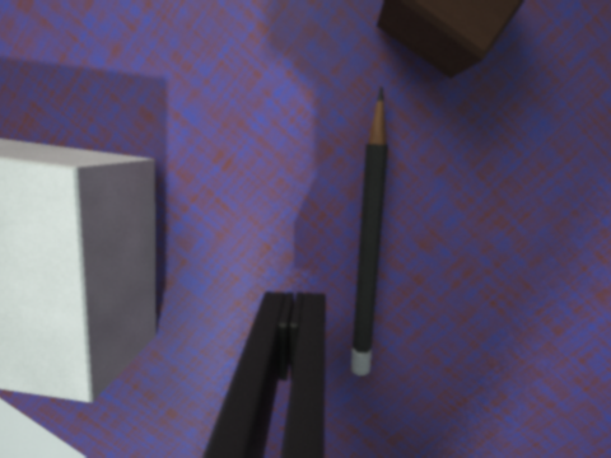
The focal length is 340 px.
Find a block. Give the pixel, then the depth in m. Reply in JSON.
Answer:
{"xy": [32, 265], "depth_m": 0.093}

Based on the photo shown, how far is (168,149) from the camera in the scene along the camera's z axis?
11.8cm

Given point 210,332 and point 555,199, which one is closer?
point 555,199

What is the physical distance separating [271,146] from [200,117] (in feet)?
0.08

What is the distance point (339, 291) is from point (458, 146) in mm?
65

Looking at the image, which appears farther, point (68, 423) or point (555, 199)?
point (68, 423)

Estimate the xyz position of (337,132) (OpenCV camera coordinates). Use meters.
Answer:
(0.011, -0.031, 0.110)

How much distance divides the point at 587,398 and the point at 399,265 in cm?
9.2

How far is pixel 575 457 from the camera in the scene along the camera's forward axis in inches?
5.19

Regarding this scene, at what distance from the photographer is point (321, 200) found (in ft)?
0.38

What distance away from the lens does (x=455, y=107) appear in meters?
0.10

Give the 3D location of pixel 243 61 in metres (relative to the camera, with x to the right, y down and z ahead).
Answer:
(-0.019, -0.053, 0.108)

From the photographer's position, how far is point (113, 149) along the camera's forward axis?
0.12 m

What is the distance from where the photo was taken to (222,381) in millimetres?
140

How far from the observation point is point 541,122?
10.2cm

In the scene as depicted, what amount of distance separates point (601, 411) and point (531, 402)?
27mm

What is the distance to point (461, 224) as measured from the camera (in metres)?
0.11

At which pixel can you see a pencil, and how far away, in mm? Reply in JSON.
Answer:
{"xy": [369, 239], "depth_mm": 111}
